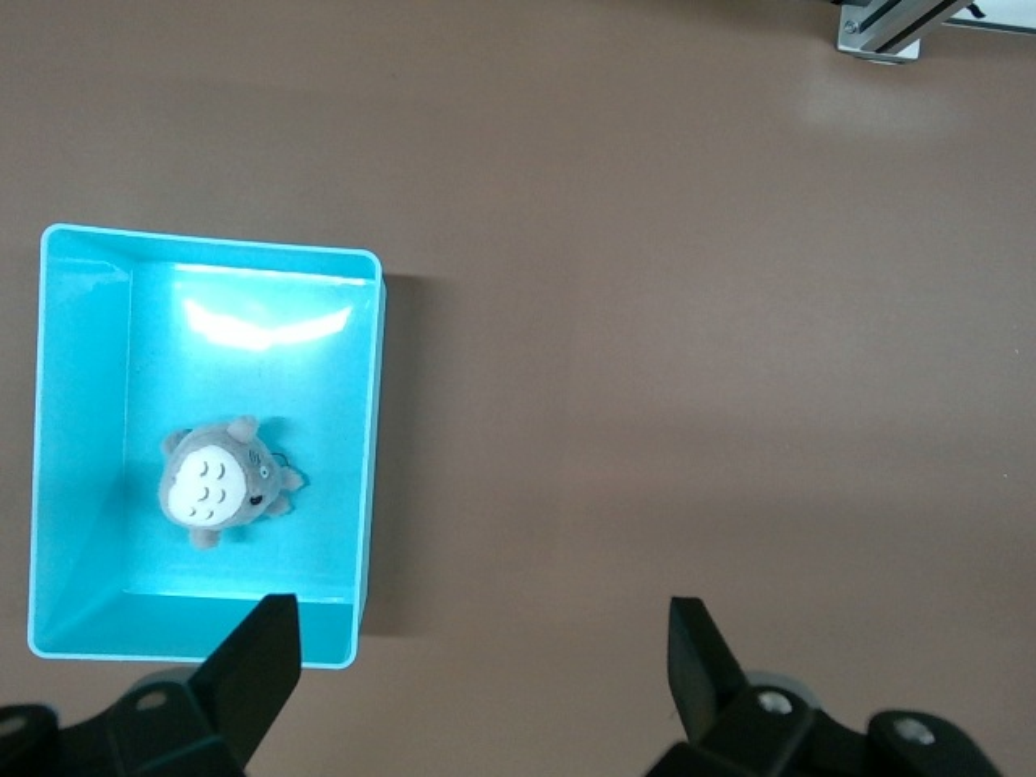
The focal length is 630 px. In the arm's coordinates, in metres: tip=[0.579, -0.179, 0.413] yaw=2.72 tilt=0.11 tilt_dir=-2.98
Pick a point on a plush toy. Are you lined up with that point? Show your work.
Plush toy: at (224, 481)
Spot straight below the gripper: (473, 449)
Gap right in the image ≈ -0.199 m
Gap up in the image ≈ -0.014 m
Image right, in the arm's axes = (cos(yaw), sin(yaw)) = (cos(2.72), sin(2.72)) = (-0.912, 0.409)
Image up, in the arm's axes = (-sin(yaw), cos(yaw)) = (-0.409, -0.912)
Move = gap right × image right + gap up × image up = -0.199 × (-0.912, 0.409) + (-0.014) × (-0.409, -0.912) = (0.187, -0.069) m
Goal = tip + move = (0.579, -0.179) + (0.187, -0.069) = (0.766, -0.248) m
Length of the move = √(0.187² + (-0.069)²) = 0.199 m
Lined up (within 0.02 m)? 0.199 ≥ 0.02, so no
